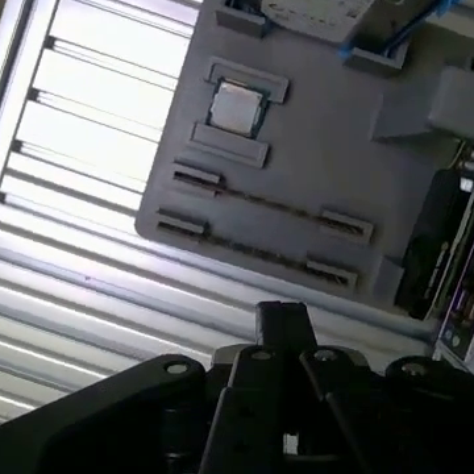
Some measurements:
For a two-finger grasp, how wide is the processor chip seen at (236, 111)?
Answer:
3.5 cm
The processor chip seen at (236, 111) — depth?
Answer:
36.0 cm
